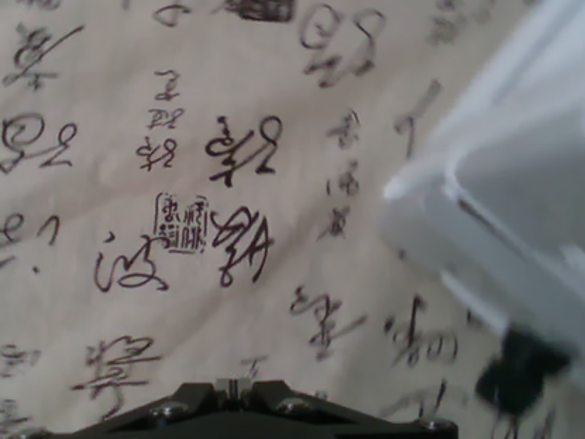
Taking depth into account, the spot at (58,232) and the spot at (513,305) are 22.3cm apart.
The z-distance from the camera to the spot at (303,360) is 33.2cm.
The camera is separated from the spot at (463,33) by 34.7cm.
The spot at (317,150) sits 33.8cm from the camera.
The distance from the spot at (188,256) to the spot at (303,37) is 13.1cm.
In camera coordinates, the spot at (513,305) has a depth of 28.9cm.
In camera coordinates, the spot at (188,256) has a depth of 32.8cm.
